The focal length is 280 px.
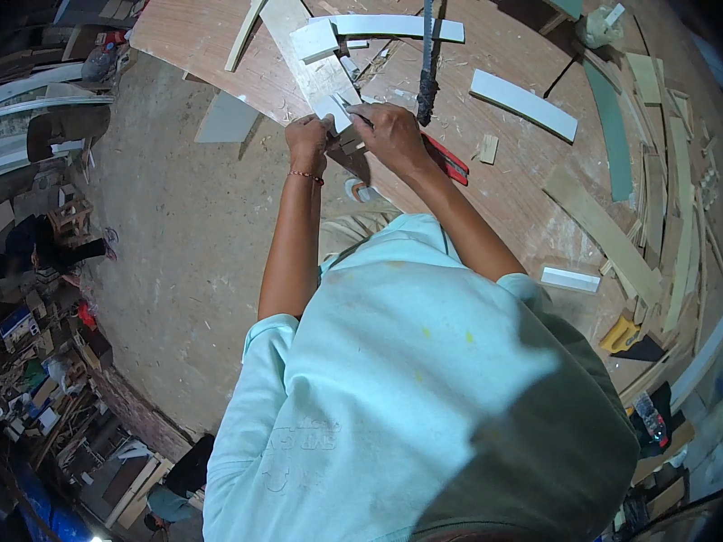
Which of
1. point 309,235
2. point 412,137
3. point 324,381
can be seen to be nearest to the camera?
point 324,381

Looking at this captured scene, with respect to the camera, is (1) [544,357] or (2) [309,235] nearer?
(1) [544,357]

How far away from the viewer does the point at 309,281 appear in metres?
0.314

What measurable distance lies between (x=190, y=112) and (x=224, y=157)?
40.5cm

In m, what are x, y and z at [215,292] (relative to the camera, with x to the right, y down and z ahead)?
(-0.953, 0.131, 1.634)

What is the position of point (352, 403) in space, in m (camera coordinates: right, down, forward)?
(-0.006, 0.099, 0.191)

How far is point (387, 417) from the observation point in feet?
0.584

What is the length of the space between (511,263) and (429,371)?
19.6 cm

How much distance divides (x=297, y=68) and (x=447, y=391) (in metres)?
0.507

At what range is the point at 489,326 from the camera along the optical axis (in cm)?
20.9

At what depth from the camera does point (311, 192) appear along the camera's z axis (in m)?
0.325

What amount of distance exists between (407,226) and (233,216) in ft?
4.136

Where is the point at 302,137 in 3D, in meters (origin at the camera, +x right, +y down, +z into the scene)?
(-0.074, -0.169, 0.317)

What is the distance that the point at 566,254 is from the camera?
42.7 cm

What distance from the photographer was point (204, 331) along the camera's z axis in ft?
5.990

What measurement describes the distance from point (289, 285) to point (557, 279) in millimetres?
468

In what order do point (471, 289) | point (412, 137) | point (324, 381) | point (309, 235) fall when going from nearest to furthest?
point (324, 381) < point (471, 289) < point (412, 137) < point (309, 235)

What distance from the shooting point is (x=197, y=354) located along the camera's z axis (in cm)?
196.2

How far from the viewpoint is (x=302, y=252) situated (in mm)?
313

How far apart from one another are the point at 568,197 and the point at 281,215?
453mm

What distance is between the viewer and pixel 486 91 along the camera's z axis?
13.31 inches

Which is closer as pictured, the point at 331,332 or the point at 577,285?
the point at 331,332

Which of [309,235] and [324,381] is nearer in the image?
[324,381]
